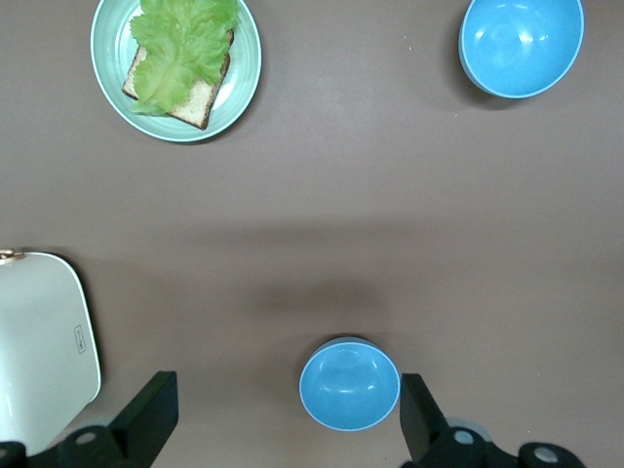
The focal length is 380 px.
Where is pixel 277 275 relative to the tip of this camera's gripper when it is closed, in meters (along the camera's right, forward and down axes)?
(-0.042, 0.361, -0.011)

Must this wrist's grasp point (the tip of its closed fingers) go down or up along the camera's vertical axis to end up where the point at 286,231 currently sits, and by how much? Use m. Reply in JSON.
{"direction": "up", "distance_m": 0.071}

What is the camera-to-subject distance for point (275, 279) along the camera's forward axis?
52.7 cm

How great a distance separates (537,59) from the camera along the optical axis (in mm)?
452

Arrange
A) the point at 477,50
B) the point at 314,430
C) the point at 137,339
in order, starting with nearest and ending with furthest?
1. the point at 477,50
2. the point at 137,339
3. the point at 314,430

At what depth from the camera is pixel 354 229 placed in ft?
1.676

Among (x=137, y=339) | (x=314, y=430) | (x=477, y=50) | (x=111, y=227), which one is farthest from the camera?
(x=314, y=430)

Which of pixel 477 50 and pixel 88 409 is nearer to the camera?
pixel 477 50

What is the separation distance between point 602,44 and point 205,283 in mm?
590

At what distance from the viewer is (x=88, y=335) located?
0.517m

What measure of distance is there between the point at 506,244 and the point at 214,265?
403 mm

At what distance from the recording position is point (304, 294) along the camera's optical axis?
1.745 feet

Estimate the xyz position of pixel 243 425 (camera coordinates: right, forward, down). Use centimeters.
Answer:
(-11.1, 58.1, 29.0)

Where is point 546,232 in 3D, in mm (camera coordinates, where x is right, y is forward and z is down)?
(315, 511, -8)

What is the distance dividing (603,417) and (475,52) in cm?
57.3

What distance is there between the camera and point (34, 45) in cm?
45.9

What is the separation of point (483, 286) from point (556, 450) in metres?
0.469

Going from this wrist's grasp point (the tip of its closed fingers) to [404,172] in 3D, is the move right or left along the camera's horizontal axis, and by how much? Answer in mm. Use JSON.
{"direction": "right", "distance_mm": 127}

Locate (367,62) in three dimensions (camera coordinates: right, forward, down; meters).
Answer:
(0.064, 0.464, -0.216)

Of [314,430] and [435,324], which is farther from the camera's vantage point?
[314,430]

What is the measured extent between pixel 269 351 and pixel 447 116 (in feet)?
1.324

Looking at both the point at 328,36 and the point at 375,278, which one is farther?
the point at 375,278

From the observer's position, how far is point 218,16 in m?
0.426

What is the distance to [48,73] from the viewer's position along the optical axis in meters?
0.466

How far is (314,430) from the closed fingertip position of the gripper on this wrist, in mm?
480

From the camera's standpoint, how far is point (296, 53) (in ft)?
1.514

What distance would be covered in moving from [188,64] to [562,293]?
0.578 m
